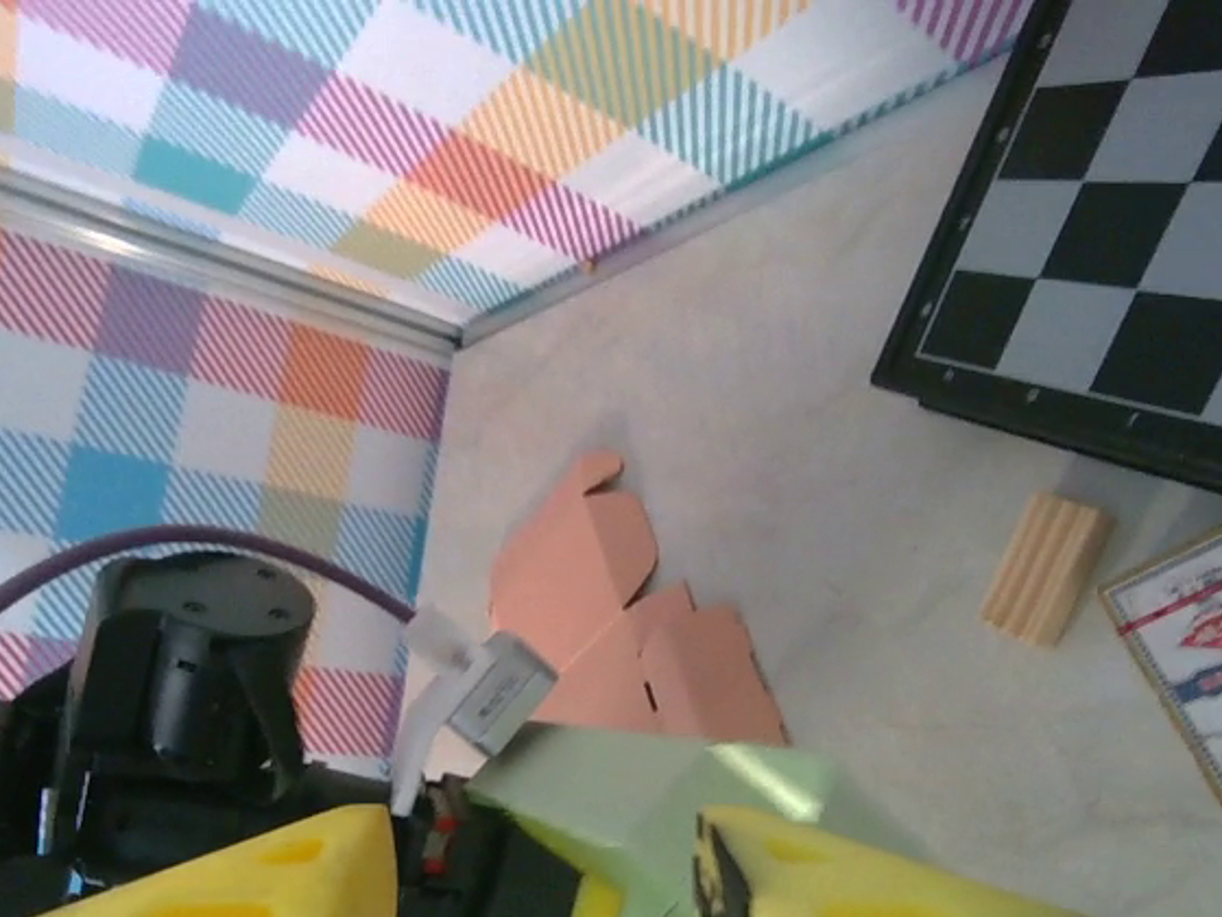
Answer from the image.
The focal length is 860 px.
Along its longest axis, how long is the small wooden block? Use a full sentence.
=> Measured end to end, the small wooden block is approximately 0.060 m.
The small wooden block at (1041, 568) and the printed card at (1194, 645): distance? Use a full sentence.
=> Measured in 3D, the distance from the small wooden block to the printed card is 0.062 m.
